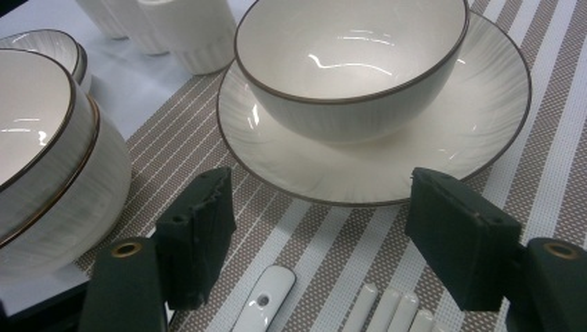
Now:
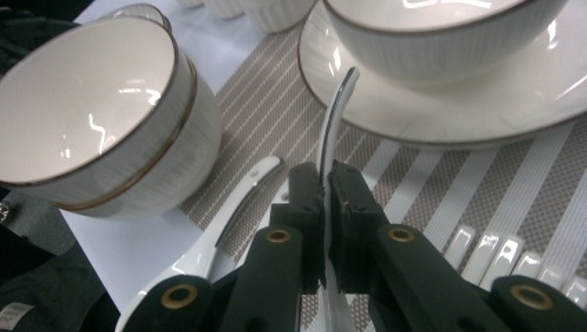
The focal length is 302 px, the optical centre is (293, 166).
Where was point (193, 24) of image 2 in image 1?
[115, 55]
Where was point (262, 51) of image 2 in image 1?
[186, 93]
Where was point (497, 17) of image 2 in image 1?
[386, 95]
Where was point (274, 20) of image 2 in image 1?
[200, 63]
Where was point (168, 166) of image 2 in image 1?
[52, 224]
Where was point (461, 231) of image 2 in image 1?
[366, 289]
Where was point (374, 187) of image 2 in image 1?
[287, 242]
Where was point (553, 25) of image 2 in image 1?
[440, 97]
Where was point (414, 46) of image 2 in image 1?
[318, 113]
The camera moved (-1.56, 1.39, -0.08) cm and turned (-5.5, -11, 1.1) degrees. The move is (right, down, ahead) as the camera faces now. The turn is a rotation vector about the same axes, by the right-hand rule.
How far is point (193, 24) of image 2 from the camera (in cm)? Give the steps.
In image 1: (115, 55)
Lens distortion: small
Corrected for the turn = (115, 55) rotated by (5.5, 11, -1.1) degrees = (179, 35)
Shift in x = 179 - 193 = -14 px
Pixels from centre = 179 - 293 = -114 px
Depth = (focal length * move right - pixels from centre * move ahead) / shift = (302 * (-1.56) - (-114) * (-0.08)) / (-14) = (-471.12 - 9.12) / (-14) = -480.24 / (-14) = 34.3 cm
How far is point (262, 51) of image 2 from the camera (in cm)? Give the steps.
In image 1: (186, 93)
Lens distortion: small
Corrected for the turn = (186, 93) rotated by (5.5, 11, -1.1) degrees = (244, 67)
Shift in x = 244 - 262 = -18 px
Pixels from centre = 244 - 293 = -49 px
Depth = (focal length * move right - pixels from centre * move ahead) / shift = (302 * (-1.56) - (-49) * (-0.08)) / (-18) = (-471.12 - 3.92) / (-18) = -475.04 / (-18) = 26.4 cm
